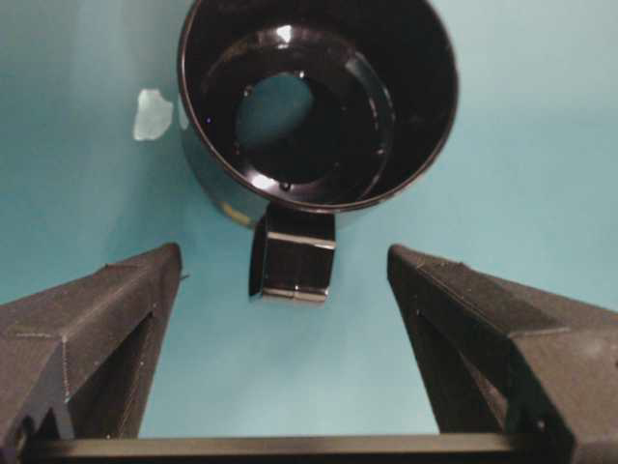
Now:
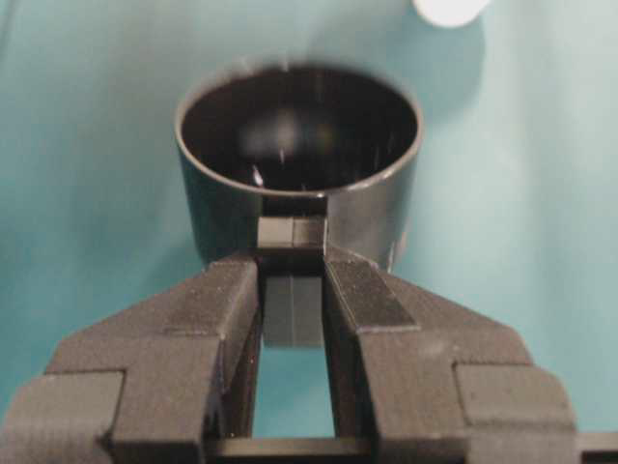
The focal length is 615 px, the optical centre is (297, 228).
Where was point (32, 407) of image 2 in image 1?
out of view
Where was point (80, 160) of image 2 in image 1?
out of view
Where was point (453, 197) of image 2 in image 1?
out of view
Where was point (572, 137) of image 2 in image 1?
out of view
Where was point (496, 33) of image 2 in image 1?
out of view
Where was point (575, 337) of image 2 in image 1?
out of view
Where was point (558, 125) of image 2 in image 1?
out of view
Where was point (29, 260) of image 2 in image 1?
out of view
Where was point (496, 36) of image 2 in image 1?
out of view
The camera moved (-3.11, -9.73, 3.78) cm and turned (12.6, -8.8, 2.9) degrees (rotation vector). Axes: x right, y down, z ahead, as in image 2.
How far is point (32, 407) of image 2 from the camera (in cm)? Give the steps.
Match in image 1: out of view, so can't triangulate
Estimated depth: about 7.3 cm
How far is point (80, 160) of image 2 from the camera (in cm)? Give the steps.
Match in image 1: out of view, so can't triangulate
Estimated depth: about 23.8 cm
